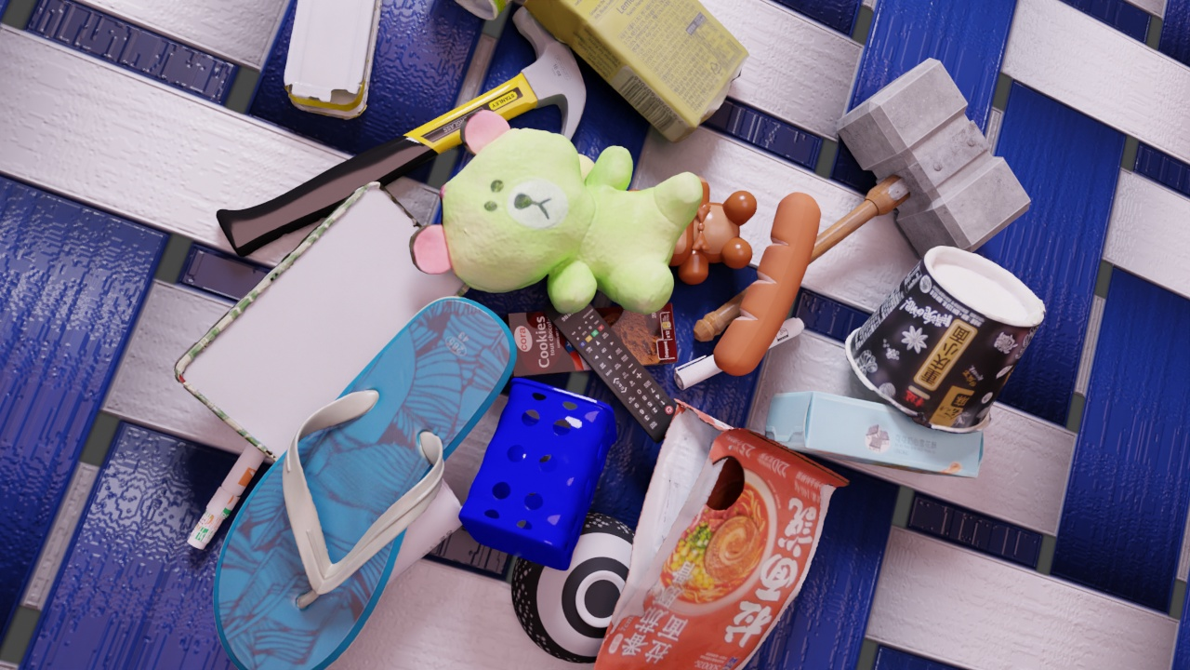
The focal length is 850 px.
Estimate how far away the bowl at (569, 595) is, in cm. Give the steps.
Edges: (601, 513), (546, 652)
Actual size ≈ 12.0 cm
Apparent size = √((601 - 546)² + (652 - 513)²) = 149 px
Distance = focal length · actual size / apparent size = 850 · 12.0 / 149 = 68.5 cm
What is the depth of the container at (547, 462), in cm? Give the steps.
Edges: (568, 392), (509, 554)
Actual size ≈ 13.2 cm
Apparent size = √((568 - 509)² + (554 - 392)²) = 172 px
Distance = focal length · actual size / apparent size = 850 · 13.2 / 172 = 65.2 cm
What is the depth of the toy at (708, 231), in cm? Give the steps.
Edges: (735, 191), (702, 282)
Actual size ≈ 8.3 cm
Apparent size = √((735 - 702)² + (282 - 191)²) = 97 px
Distance = focal length · actual size / apparent size = 850 · 8.3 / 97 = 72.7 cm
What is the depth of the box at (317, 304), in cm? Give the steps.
Edges: (210, 411), (416, 224)
Actual size ≈ 20.9 cm
Apparent size = √((416 - 210)² + (411 - 224)²) = 278 px
Distance = focal length · actual size / apparent size = 850 · 20.9 / 278 = 63.9 cm
